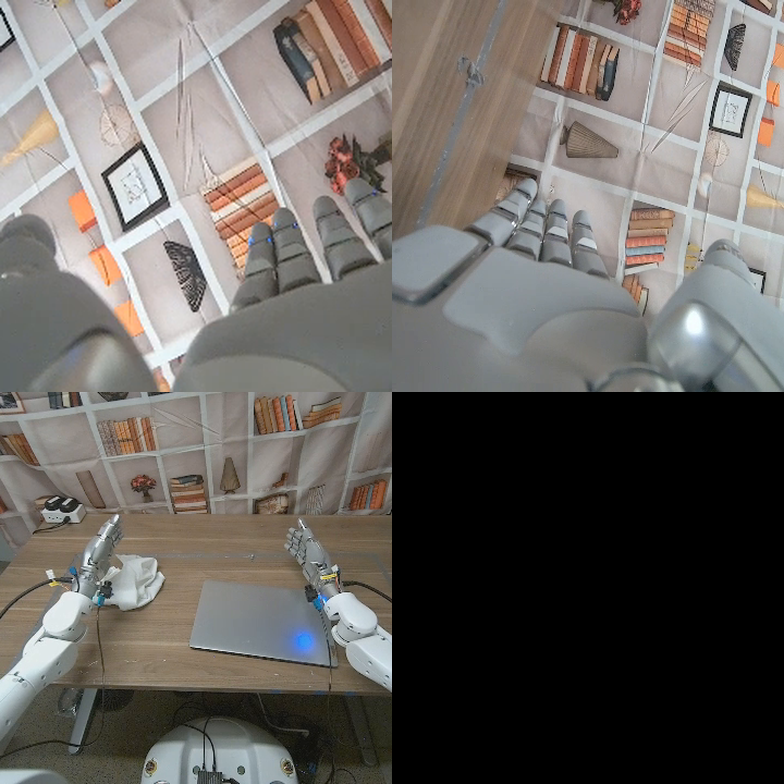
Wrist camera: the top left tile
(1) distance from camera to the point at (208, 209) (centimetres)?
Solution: From where the picture was taken, the point at (208, 209) is about 56.0 cm away.
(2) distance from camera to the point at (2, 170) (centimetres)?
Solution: From where the picture was taken, the point at (2, 170) is about 74.2 cm away.
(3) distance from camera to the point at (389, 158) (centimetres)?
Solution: From where the picture was taken, the point at (389, 158) is about 45.0 cm away.
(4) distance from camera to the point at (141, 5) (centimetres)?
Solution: From where the picture was taken, the point at (141, 5) is about 60.6 cm away.
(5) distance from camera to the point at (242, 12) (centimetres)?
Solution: From where the picture was taken, the point at (242, 12) is about 53.3 cm away.
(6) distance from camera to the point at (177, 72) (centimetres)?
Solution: From where the picture was taken, the point at (177, 72) is about 58.0 cm away.
